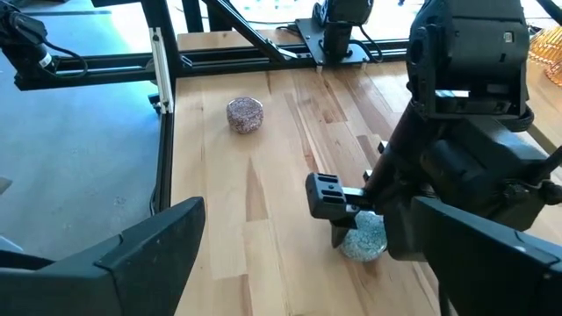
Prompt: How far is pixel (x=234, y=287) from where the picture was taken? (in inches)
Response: Pixel (x=234, y=287) sits about 13.5 inches away.

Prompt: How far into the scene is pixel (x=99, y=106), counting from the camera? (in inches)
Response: That's 68.4 inches.

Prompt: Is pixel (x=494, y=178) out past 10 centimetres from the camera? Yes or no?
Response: Yes.

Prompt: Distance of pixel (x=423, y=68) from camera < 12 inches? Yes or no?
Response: Yes.

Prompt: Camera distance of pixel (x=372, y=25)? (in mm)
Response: Maybe 791 millimetres.

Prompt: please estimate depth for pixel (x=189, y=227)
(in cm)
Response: Around 9.1 centimetres.

